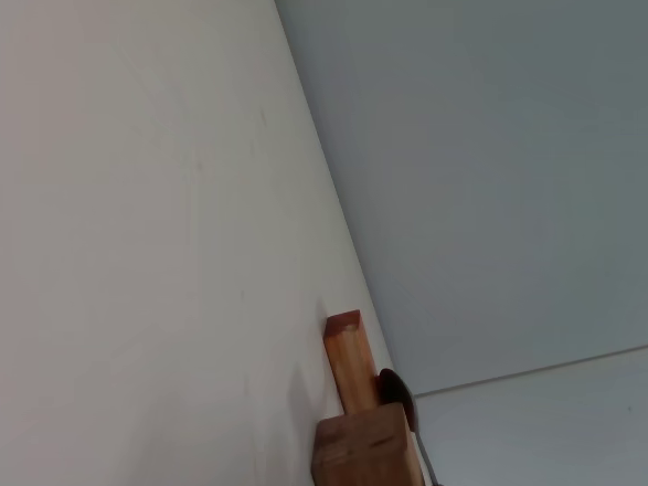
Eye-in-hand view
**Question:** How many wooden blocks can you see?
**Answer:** Two blocks

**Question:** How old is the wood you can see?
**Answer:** I can't tell the wood's age from this photo.

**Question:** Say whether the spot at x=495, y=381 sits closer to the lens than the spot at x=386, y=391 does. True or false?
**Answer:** False

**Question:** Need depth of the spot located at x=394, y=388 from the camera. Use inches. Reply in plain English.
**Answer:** 11.0 inches or so.

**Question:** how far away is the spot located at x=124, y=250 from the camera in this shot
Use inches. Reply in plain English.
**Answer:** Roughly 4.7 inches from the viewpoint.

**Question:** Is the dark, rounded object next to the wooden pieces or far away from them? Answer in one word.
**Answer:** Next

